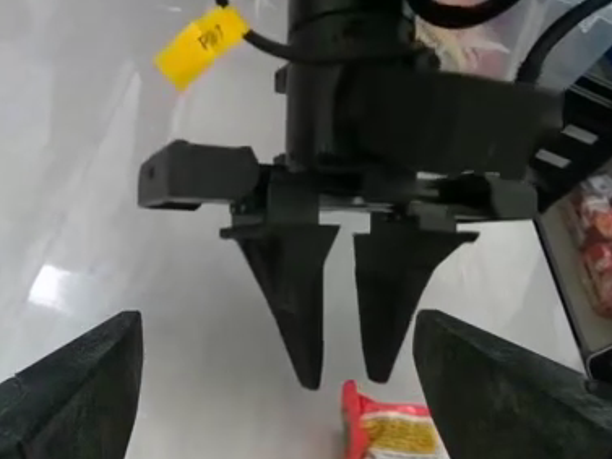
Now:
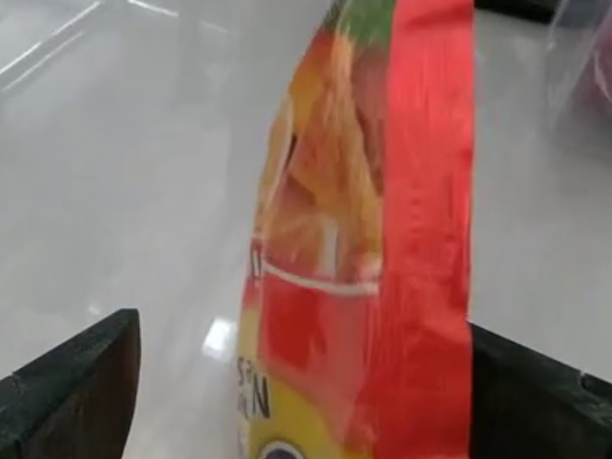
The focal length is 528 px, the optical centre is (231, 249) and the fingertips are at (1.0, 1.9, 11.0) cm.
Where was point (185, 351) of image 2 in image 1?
[8, 300]
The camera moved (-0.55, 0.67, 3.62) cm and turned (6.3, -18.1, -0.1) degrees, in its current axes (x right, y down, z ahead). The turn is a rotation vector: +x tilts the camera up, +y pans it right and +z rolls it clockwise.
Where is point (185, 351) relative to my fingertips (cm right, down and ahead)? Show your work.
Same point in image 1: (8, 300)
Lens distortion: small
Corrected for the turn = (8, 300) rotated by (-6.3, 18.1, 0.1) degrees = (185, 353)
Shift in y = 353 − 351 = 2 px, too small to triangulate
Estimated depth ≈ 22.0 cm
Right of the camera = (x − centre x) × depth ÷ focal length = (185 − 231) × 22.0 ÷ 528 = -1.9 cm
Down from the camera = (y − centre y) × depth ÷ focal length = (351 − 249) × 22.0 ÷ 528 = 4.2 cm
Offset = (right, down, depth) − fingertips = (-1.9, 4.2, 22.0) − (1.0, 1.9, 11.0) = (-2.9, 2.3, 11.0) cm
Is that point where the fingertips would close? no
